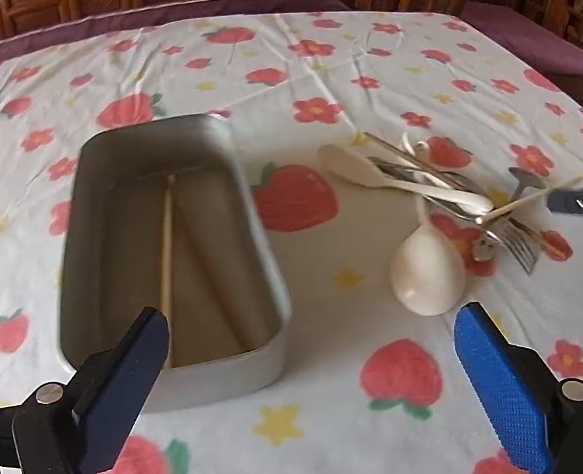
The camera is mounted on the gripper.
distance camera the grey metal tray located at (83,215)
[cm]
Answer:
26 cm.
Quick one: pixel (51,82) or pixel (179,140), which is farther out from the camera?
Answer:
Pixel (51,82).
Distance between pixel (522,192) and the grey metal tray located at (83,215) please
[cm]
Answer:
38 cm.
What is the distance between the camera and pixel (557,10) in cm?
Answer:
106 cm.
